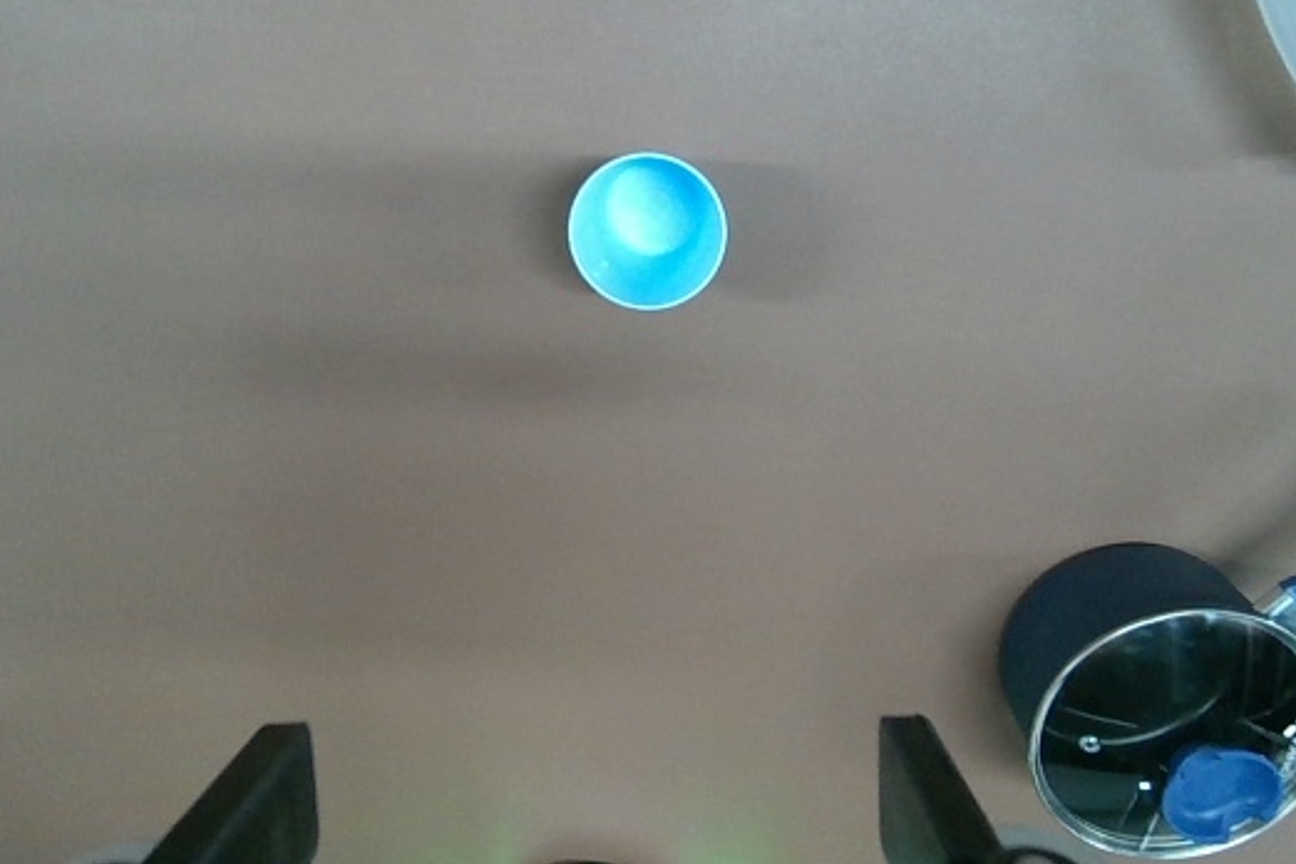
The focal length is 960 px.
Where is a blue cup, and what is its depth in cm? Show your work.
Location: (649, 229)
Opposite edges: (569, 232), (726, 232)
Size in the image = 726 - 569 = 157 px
True size ≈ 8.1 cm
Distance from the camera = focal length · true size / size in the image = 960 · 8.1 / 157 = 49.5 cm
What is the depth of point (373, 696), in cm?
66.0
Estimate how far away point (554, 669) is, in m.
0.646
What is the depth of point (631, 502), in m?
0.604
